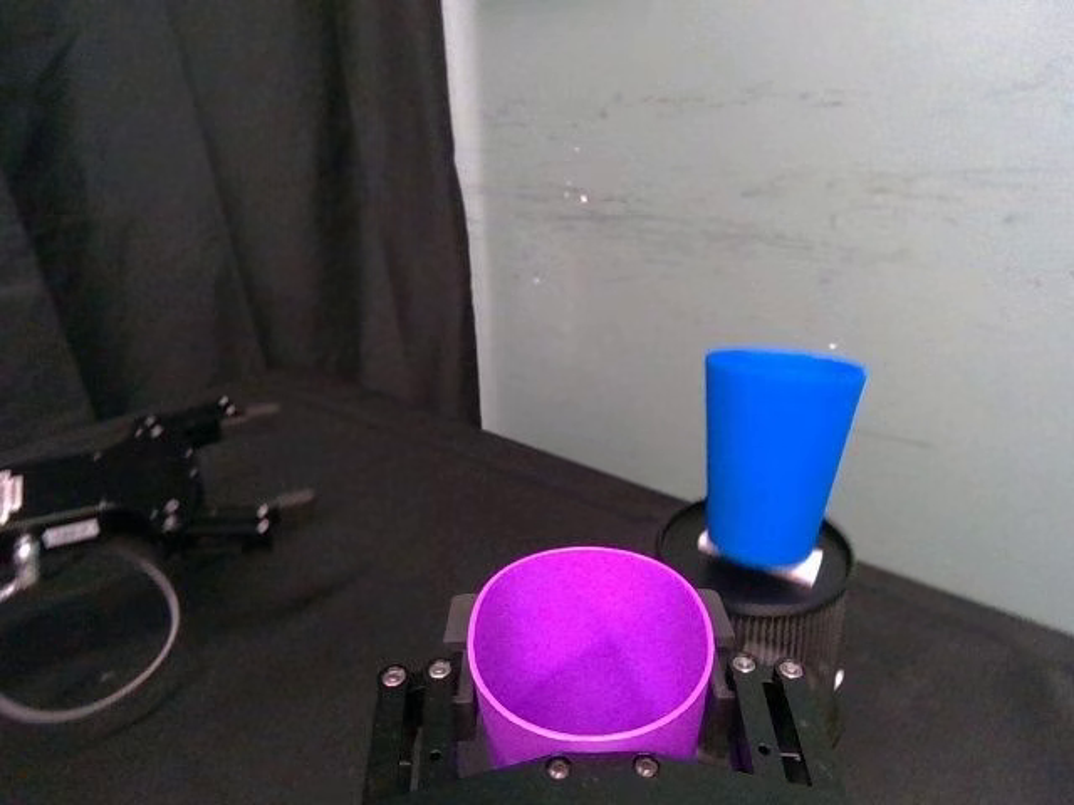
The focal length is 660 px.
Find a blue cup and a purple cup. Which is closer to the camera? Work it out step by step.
Blue cup: pixel (781, 410), depth ≈ 24.5 cm
Purple cup: pixel (591, 644), depth ≈ 16.7 cm
Compare the depths: 16.7 < 24.5
Answer: purple cup
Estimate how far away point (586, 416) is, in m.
0.954
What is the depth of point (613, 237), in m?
0.823
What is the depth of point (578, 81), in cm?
78.1
